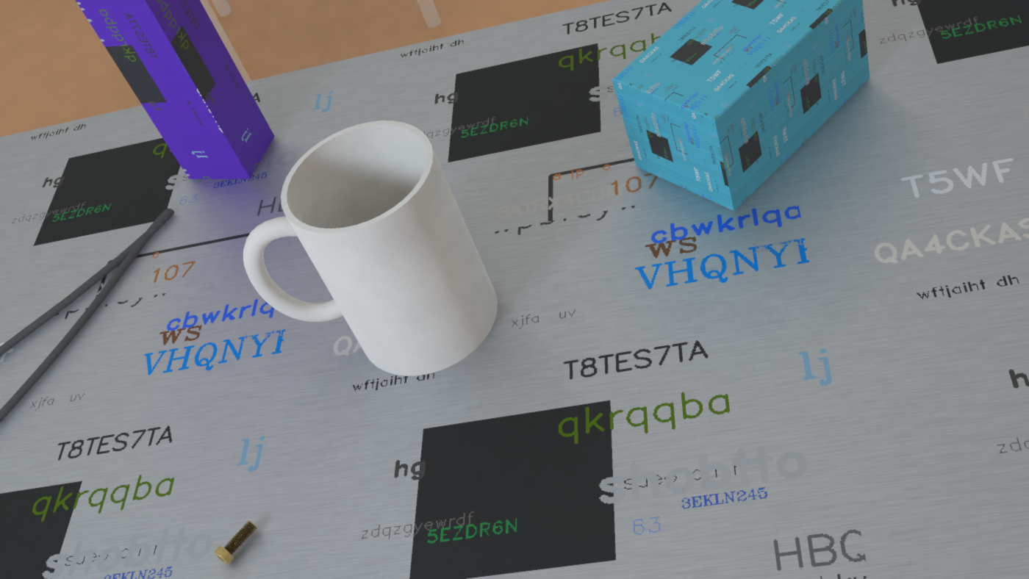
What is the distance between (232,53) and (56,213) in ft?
5.098

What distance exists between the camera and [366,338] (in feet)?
2.053

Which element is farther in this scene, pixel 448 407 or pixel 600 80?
pixel 600 80

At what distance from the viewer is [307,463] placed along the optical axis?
2.026 feet

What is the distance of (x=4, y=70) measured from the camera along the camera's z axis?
2.783m

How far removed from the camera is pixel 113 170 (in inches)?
33.08

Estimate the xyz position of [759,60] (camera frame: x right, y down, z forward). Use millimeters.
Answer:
(124, -115, 627)

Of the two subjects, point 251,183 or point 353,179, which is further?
point 251,183

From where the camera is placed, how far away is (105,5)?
70.4 centimetres

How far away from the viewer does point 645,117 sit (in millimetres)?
652

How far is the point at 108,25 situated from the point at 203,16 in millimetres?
55

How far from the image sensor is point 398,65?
0.829m

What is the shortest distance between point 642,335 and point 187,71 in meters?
0.318

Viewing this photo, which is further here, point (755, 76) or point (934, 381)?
point (755, 76)

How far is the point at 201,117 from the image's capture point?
0.757m

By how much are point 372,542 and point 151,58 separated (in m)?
0.330

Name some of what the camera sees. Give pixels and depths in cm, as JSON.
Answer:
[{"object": "mug", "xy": [388, 260], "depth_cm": 57.7}]

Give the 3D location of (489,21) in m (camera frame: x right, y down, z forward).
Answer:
(-0.047, -0.512, 2.373)
